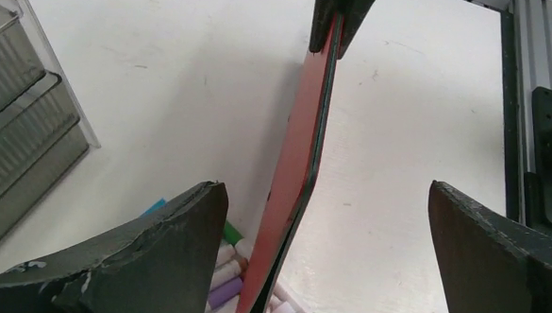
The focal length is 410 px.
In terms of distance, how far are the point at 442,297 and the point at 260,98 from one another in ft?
0.873

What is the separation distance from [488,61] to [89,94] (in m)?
0.480

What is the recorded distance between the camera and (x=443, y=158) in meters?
0.433

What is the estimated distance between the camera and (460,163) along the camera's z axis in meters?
0.433

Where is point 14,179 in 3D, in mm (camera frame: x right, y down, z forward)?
(-185, 16, 316)

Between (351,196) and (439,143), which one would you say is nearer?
(351,196)

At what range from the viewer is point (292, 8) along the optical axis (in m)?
0.517

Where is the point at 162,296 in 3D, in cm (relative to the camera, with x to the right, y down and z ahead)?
(-2.6, 3.3, 10.1)

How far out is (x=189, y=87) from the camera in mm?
441

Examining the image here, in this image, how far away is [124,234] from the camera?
0.327 ft

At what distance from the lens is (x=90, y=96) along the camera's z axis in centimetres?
42.3

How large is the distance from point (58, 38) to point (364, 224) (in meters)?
0.371

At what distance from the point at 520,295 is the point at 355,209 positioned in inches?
12.72

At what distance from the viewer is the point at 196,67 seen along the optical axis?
455 mm

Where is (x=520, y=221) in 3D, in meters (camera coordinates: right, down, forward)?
(0.263, 0.071, 0.413)

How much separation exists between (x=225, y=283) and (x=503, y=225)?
0.282 metres

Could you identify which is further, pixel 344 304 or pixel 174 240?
pixel 344 304

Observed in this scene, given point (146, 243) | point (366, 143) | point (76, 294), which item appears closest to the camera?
point (76, 294)

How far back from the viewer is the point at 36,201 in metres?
0.363

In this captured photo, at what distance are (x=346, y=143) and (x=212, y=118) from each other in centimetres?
14.0

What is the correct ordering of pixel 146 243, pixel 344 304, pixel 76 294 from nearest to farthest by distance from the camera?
pixel 76 294
pixel 146 243
pixel 344 304

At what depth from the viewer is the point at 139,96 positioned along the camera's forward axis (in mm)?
429

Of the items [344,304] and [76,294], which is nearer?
[76,294]
